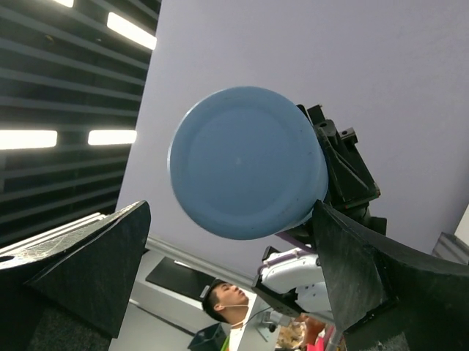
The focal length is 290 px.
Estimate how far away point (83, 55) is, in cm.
240.5
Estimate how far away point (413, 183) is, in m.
0.671
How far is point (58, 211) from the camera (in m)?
2.647
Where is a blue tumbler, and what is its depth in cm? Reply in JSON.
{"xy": [246, 162], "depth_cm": 12.3}
